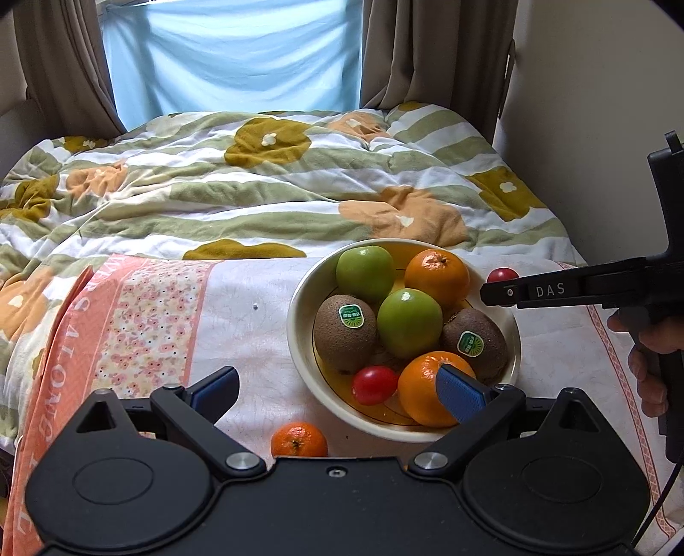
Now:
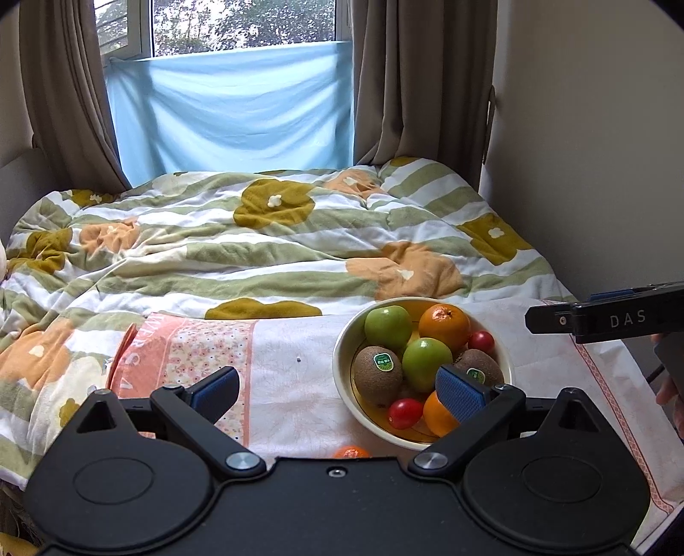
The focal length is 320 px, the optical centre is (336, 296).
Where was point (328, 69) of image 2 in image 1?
[337, 10]
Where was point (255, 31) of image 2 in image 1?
out of view
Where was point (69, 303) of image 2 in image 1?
[51, 250]
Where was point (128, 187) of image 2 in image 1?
[122, 132]
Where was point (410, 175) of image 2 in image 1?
[419, 121]
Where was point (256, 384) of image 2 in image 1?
[203, 334]
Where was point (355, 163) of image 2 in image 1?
[361, 106]
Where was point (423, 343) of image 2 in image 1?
[406, 295]
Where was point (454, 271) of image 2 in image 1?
[459, 222]
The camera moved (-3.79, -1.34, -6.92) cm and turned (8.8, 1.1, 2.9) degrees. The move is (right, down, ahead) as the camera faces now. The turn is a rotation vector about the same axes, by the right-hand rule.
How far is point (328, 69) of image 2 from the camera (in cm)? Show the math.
Match in image 1: (337, 10)
Lens distortion: too large to triangulate
Depth ≈ 117.2 cm
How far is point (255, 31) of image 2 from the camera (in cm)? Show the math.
Match in image 1: out of view, so can't triangulate
Depth ≈ 102.4 cm
